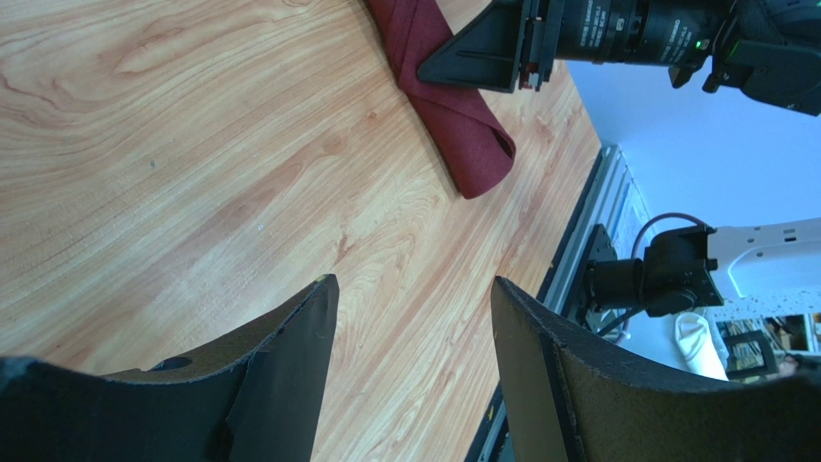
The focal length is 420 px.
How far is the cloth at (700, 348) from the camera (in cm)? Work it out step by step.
Physical span: about 6.0 cm
Edge pixels: (682, 354), (713, 344)
Apparent span = sqrt((713 - 682)^2 + (354 - 344)^2) = 33 px
Distance = focal length * physical span / apparent span = 420 * 6.0 / 33 = 76.4 cm
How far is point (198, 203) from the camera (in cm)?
22.8
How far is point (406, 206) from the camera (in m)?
0.341
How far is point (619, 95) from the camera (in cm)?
64.7
